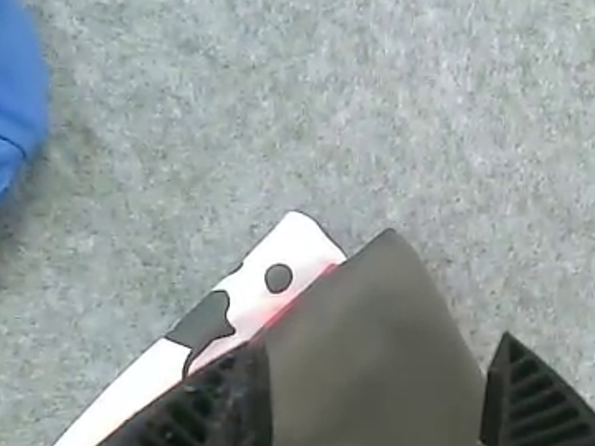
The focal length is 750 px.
The depth at point (490, 293) is 29.0 centimetres.
The depth at point (471, 314) is 28.8 centimetres.
The depth at point (389, 61) is 26.3 centimetres.
